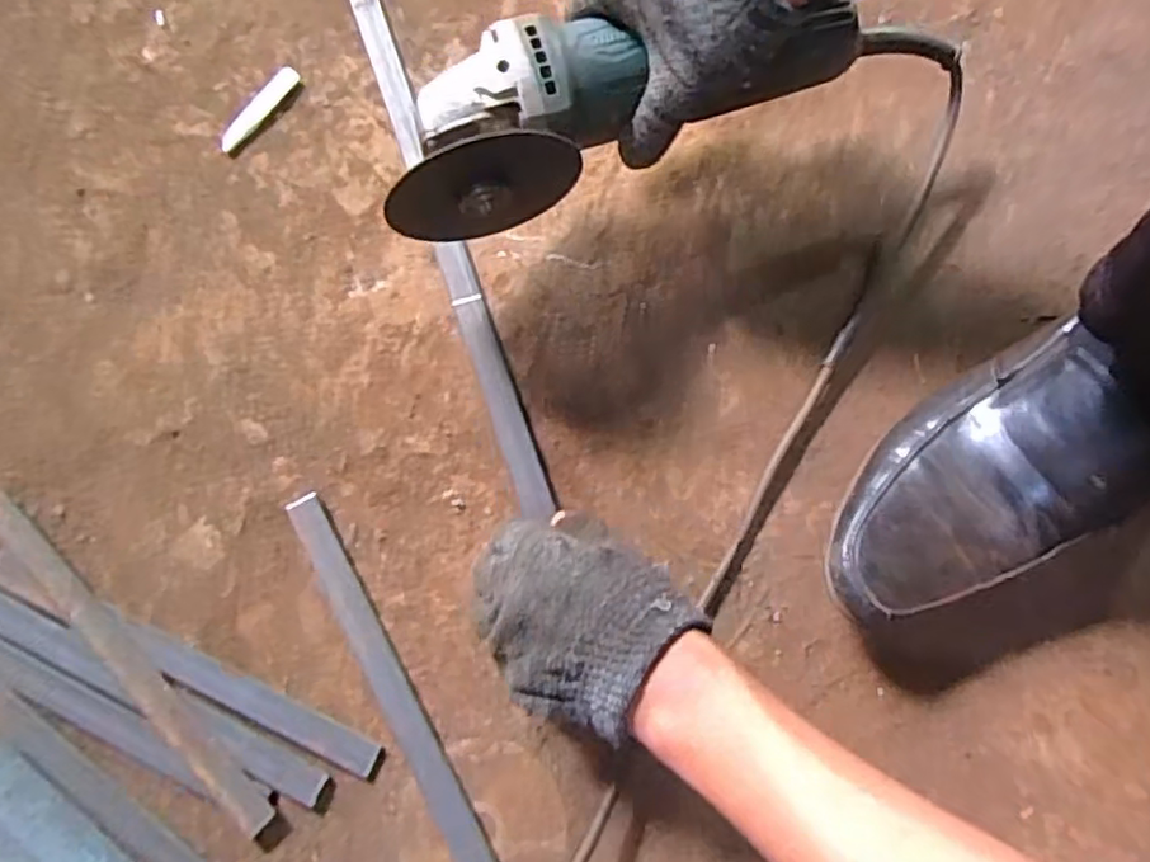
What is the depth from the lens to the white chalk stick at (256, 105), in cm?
51.8
